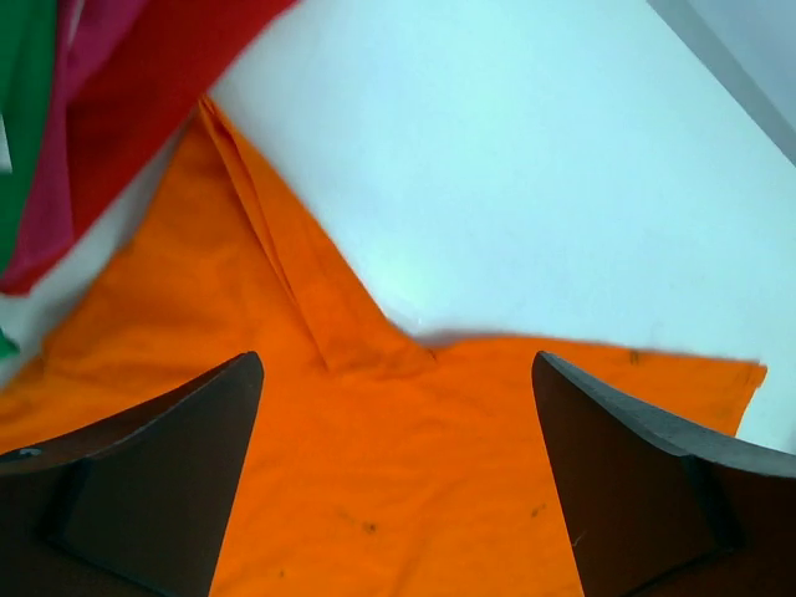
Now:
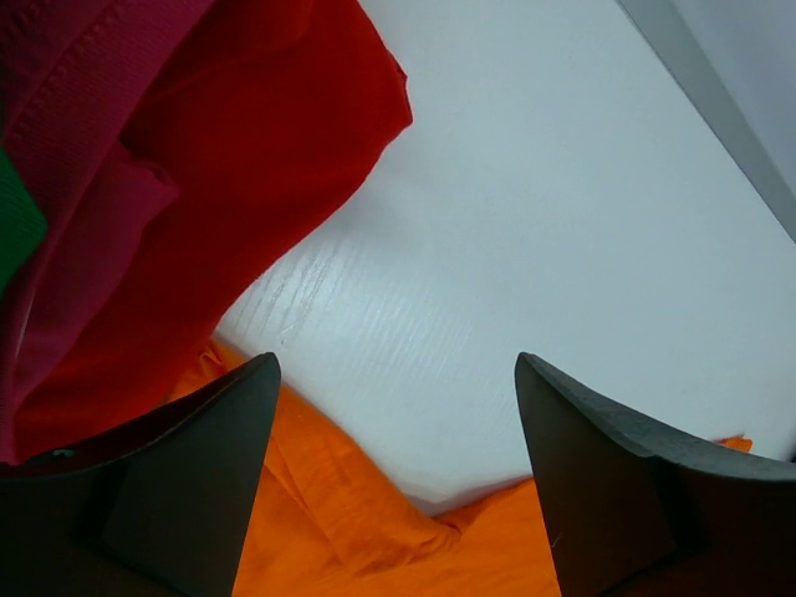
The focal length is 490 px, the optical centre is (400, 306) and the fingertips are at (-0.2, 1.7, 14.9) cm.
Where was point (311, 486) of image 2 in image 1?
[292, 265]
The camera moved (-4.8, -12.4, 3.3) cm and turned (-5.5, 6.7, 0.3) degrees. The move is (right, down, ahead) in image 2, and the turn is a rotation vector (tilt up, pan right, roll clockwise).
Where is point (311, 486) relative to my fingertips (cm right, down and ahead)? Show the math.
Match in image 1: (292, 265)
Lens distortion: small
Corrected for the turn = (292, 265) rotated by (5.5, -6.7, -0.3) degrees = (228, 216)
Parallax in y = 216 − 486 = -270 px
Pixels from centre = 216 − 306 = -90 px
Depth = (focal length × move down − pixels from centre × move ahead) / parallax = (490 × (-12.4) − (-90) × 3.3) / (-270) = (-6076 − (-297)) / (-270) = -5779 / (-270) = 21.4 cm
Right of the camera = (x − centre x) × depth / focal length = (311 − 400) × 21.4 / 490 = -3.9 cm
Down from the camera = (y − centre y) × depth / focal length = (486 − 306) × 21.4 / 490 = 7.9 cm
Offset = (right, down, depth) − fingertips = (-3.9, 7.9, 21.4) − (-0.2, 1.7, 14.9) = (-3.7, 6.2, 6.5) cm
Between the fingers? no
